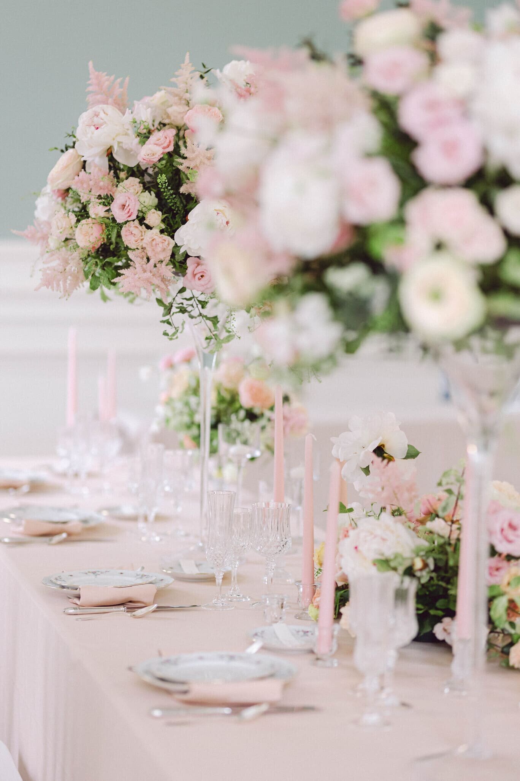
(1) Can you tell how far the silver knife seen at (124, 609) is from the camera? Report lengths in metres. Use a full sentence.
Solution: Looking through the camera, the silver knife seen at (124, 609) is about 2.60m away.
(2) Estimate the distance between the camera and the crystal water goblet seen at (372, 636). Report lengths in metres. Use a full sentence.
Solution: Along the camera's viewing axis, the crystal water goblet seen at (372, 636) is 2.03m out.
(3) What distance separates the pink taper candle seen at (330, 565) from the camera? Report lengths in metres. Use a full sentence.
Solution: The distance between the lens and the pink taper candle seen at (330, 565) is 2.27m.
